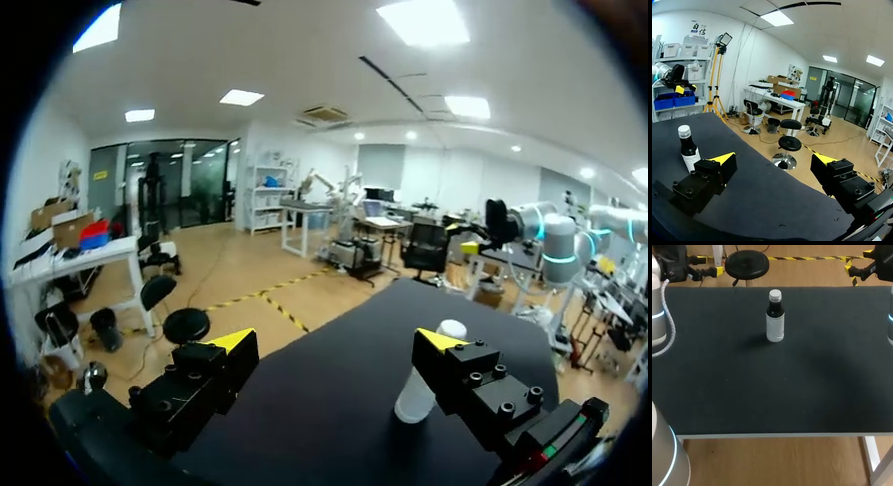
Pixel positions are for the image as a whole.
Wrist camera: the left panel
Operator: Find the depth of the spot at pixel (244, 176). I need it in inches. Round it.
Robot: Depth: 145in.
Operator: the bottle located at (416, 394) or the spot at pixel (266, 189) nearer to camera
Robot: Pretty sure it's the bottle located at (416, 394).
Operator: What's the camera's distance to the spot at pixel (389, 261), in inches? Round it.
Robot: Looks like 113in.
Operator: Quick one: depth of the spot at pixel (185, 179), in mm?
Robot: 3669mm or so.
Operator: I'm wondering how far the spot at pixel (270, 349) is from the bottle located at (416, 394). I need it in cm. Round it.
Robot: My estimate is 131cm.
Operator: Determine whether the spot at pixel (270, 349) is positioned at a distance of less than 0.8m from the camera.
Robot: No
